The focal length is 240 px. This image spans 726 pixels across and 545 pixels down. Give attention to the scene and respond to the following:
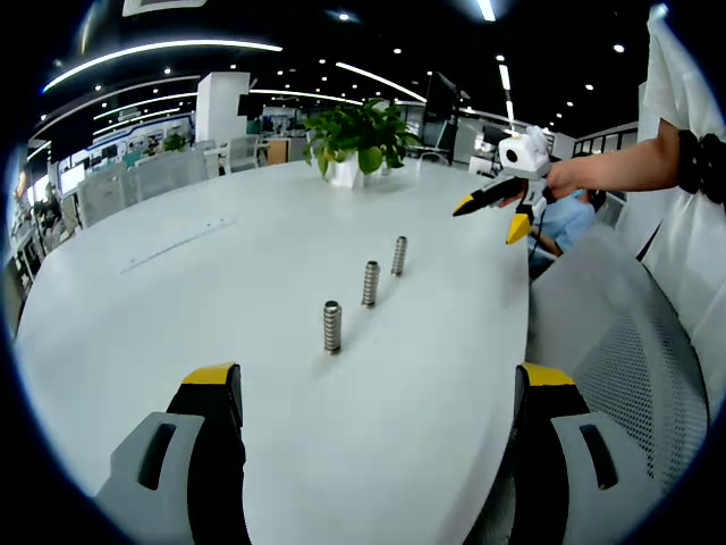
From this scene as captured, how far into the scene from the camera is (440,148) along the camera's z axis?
1772 millimetres

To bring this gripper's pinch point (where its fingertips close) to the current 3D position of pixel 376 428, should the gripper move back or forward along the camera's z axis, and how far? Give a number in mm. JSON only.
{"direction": "forward", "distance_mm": 42}

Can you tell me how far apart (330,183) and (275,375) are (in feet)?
2.299

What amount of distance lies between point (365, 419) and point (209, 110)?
608.1cm

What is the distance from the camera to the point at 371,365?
8.35 inches

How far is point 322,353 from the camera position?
21.6 centimetres

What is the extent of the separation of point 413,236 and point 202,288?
15.05 inches

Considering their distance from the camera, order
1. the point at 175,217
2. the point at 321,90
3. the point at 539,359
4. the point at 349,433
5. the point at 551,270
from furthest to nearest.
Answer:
1. the point at 321,90
2. the point at 175,217
3. the point at 551,270
4. the point at 539,359
5. the point at 349,433

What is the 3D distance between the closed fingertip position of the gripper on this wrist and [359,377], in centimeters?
9.4

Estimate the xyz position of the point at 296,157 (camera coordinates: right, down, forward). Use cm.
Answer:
(-143.8, -206.9, 411.7)

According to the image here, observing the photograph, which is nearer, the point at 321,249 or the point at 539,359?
the point at 539,359

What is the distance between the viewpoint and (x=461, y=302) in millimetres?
304

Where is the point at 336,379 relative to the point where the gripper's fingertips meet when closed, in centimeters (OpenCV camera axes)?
(-3.5, 4.3, 7.9)

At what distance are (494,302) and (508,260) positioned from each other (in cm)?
17.0

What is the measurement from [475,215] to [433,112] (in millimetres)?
1341

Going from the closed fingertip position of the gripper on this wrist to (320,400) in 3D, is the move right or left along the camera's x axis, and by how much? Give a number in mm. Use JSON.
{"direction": "left", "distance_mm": 46}

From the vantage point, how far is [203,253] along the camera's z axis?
0.340 m

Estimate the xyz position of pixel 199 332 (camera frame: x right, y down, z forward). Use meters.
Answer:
(-0.191, 0.074, 0.208)

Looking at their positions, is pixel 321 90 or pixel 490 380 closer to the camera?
pixel 490 380

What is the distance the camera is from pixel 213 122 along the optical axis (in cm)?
376.1

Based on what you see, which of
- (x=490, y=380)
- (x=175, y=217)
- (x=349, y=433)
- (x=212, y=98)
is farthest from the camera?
(x=212, y=98)

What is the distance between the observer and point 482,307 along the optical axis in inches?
11.76

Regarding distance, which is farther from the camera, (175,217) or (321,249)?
(175,217)

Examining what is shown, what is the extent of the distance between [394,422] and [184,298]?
0.960 feet

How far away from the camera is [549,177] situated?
29.0cm

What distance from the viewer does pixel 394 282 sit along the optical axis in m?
0.330

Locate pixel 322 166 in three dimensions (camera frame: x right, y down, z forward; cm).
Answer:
(-16.0, -32.3, 72.7)
